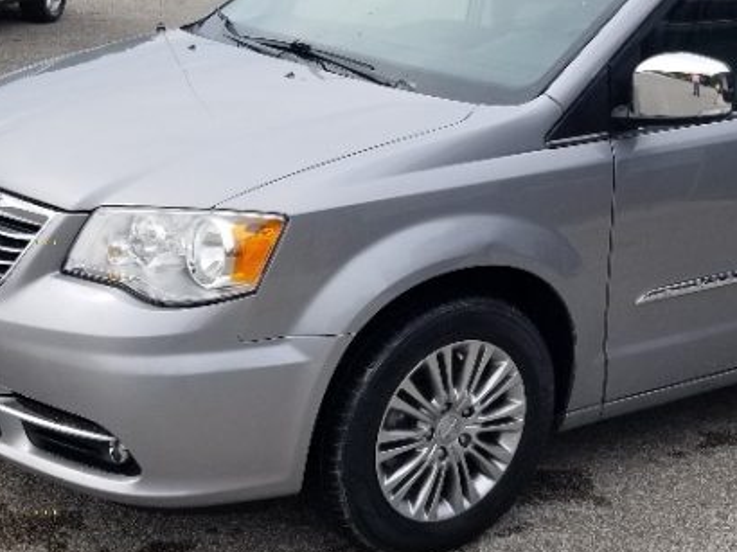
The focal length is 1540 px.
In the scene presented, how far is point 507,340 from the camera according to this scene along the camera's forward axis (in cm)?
408

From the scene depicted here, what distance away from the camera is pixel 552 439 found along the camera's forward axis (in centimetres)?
497

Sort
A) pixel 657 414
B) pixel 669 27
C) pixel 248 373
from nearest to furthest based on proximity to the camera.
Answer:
pixel 248 373, pixel 669 27, pixel 657 414

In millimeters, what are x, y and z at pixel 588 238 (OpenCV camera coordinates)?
(607, -104, 4204)

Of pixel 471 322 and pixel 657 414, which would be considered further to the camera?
pixel 657 414

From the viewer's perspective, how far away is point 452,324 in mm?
3949

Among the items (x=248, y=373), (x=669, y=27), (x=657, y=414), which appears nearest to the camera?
(x=248, y=373)

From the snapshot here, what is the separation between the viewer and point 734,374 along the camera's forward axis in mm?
4818

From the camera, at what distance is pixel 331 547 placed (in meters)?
4.21

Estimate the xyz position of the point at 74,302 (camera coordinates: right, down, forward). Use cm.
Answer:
(-69, 6, 373)

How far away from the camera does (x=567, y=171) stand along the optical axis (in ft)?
13.6

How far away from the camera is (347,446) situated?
3866 mm

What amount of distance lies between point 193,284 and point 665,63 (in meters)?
1.46

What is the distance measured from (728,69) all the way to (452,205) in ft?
3.49

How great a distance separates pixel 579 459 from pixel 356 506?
3.81 ft

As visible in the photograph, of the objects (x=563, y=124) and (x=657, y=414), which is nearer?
(x=563, y=124)

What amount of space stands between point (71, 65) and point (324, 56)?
781 millimetres

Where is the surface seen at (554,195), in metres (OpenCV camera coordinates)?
(0.50, -0.22, 4.11)

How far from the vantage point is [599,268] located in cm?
426

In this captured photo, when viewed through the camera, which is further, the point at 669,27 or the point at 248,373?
the point at 669,27

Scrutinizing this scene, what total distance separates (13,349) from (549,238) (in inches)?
54.8

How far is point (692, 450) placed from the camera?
4974 millimetres

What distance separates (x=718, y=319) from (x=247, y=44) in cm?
171
